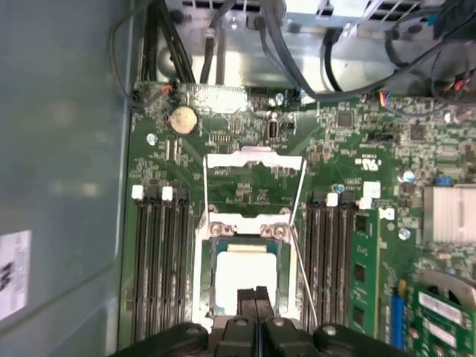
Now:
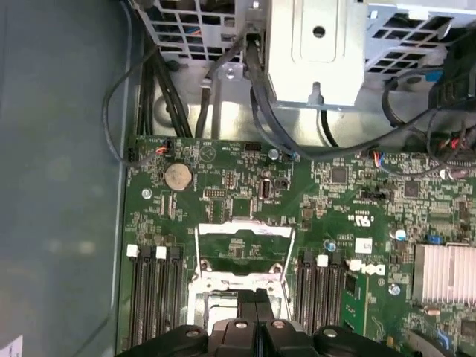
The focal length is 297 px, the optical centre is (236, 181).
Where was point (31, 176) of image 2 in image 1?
[40, 64]
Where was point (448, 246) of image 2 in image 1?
[456, 188]
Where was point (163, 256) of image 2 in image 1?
[170, 198]
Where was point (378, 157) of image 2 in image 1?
[385, 96]
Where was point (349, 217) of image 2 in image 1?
[356, 161]
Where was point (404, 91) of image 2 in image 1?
[406, 41]
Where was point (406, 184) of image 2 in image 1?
[412, 128]
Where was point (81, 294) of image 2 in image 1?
[86, 222]
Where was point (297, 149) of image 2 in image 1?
[304, 86]
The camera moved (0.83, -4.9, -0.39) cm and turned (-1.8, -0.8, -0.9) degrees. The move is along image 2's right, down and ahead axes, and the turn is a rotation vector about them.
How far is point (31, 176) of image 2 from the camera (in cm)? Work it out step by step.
Match in image 1: (40, 64)
Lens distortion: small
With the camera's turn undone = (40, 64) rotated by (1.8, 0.8, 0.9) degrees = (45, 51)
Parallax in y = 51 - 176 = -125 px
Pixels from centre = 51 - 181 = -130 px
Depth = (focal length * move down - pixels from centre * move ahead) / parallax = (297 * (-4.9) - (-130) * (-0.39)) / (-125) = (-1455.3 - 50.7) / (-125) = -1506 / (-125) = 12.0 cm
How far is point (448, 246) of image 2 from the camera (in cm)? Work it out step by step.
Match in image 1: (456, 188)
Lens distortion: small
With the camera's turn undone = (456, 188) rotated by (1.8, 0.8, 0.9) degrees = (462, 182)
Parallax in y = 182 - 246 = -64 px
Pixels from centre = 182 - 181 = 1 px
Depth = (focal length * move down - pixels from centre * move ahead) / parallax = (297 * (-4.9) - 1 * (-0.39)) / (-64) = (-1455.3 - (-0.39)) / (-64) = -1454.91 / (-64) = 22.7 cm
